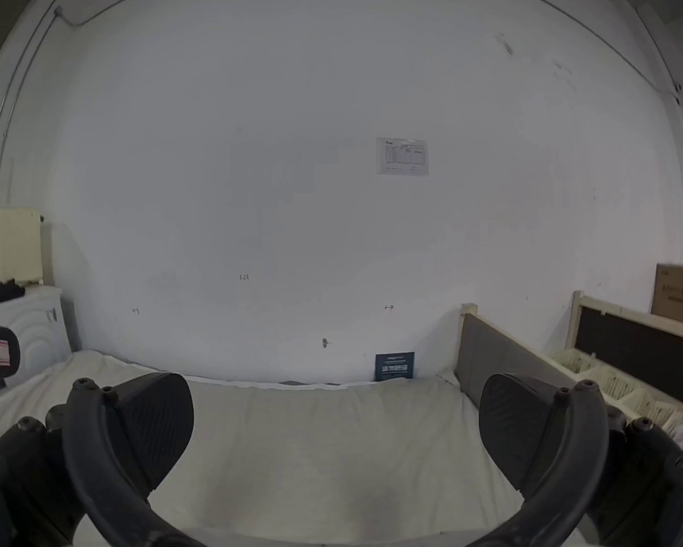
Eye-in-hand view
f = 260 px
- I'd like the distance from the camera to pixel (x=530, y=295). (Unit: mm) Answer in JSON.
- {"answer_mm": 1092}
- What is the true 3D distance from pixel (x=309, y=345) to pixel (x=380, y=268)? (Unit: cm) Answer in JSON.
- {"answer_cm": 44.2}
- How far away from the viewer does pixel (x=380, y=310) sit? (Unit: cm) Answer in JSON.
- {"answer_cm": 106.9}
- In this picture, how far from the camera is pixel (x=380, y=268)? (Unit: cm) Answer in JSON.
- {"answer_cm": 104.5}
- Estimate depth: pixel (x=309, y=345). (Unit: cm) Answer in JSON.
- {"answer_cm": 107.8}
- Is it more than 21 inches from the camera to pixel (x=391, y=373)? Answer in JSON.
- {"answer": true}
